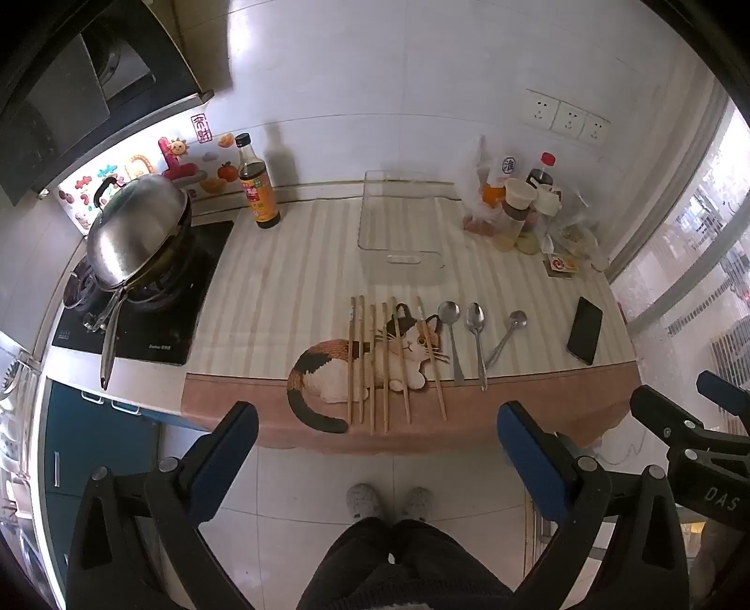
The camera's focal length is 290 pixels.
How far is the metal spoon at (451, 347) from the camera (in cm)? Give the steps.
Actual size ≈ 14.0 cm
Endpoints: (448, 300), (453, 377)
Size in pixels = √((453 − 448)² + (377 − 300)²) = 77 px
Depth = focal length × actual size / size in pixels = 290 × 14.0 / 77 = 52.7 cm
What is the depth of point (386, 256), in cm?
48.3
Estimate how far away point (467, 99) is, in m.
0.46
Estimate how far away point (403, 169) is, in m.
0.64
